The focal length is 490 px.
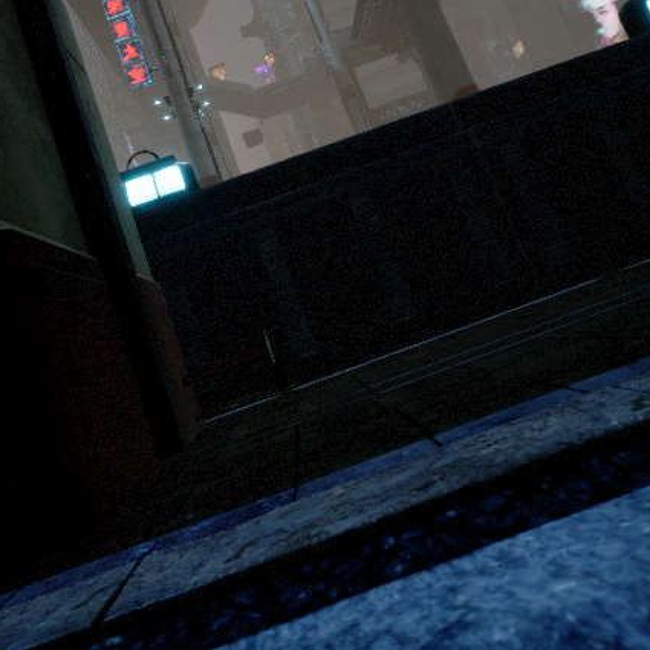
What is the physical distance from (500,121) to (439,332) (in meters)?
2.02

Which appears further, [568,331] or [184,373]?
[184,373]

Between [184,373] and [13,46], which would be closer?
[13,46]

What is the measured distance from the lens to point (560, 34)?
60.1 m

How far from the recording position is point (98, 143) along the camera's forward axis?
10.7ft

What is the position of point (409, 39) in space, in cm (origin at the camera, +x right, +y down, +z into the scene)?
(536, -1848, 2994)

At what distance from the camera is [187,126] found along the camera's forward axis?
17.5m

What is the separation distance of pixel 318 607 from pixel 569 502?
47 centimetres

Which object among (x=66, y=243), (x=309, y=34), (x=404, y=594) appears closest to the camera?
(x=404, y=594)

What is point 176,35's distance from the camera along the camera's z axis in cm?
3290

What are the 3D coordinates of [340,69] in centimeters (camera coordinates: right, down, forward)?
(106, -1863, 3366)

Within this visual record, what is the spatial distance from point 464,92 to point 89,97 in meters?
17.8

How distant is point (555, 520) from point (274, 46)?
68.7m

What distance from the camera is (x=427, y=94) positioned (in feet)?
115

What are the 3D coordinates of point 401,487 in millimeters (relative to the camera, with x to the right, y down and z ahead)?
(159, 339, 1122)

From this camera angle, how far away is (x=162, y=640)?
932 mm

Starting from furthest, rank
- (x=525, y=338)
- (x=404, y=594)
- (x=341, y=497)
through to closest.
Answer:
(x=525, y=338) > (x=341, y=497) > (x=404, y=594)

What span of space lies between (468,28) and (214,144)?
47.4 metres

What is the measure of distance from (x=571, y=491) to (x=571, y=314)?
2178 millimetres

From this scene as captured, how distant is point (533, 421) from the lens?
1254 millimetres

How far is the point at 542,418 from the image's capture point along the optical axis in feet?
4.11

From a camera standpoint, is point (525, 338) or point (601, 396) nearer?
point (601, 396)

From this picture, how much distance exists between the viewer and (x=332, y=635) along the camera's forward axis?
0.77 metres
